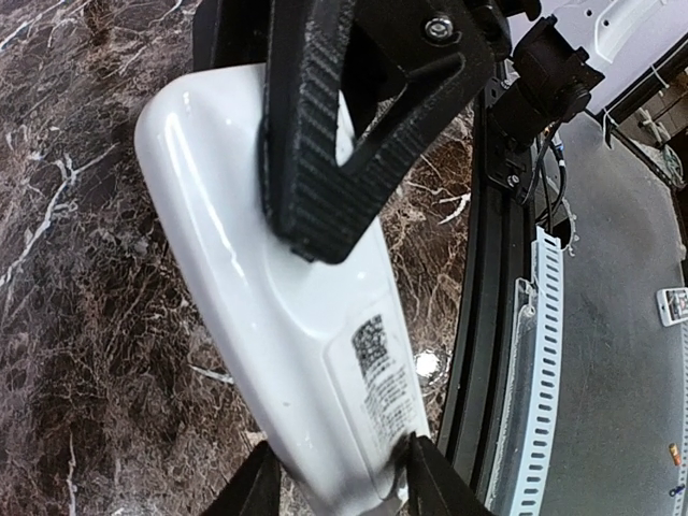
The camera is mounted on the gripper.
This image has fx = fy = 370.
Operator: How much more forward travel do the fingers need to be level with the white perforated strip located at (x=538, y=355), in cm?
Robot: 17.1 centimeters.
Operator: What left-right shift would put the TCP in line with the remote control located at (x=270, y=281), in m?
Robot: Left: 0.014 meters.
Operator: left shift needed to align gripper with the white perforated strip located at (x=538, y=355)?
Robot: No.
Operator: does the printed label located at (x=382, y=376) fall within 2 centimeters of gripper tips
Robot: No.
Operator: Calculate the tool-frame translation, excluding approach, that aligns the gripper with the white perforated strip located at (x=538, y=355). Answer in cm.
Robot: Right: 18.1 centimeters and down: 11.2 centimeters.
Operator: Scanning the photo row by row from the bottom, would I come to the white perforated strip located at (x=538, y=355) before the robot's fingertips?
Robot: No.
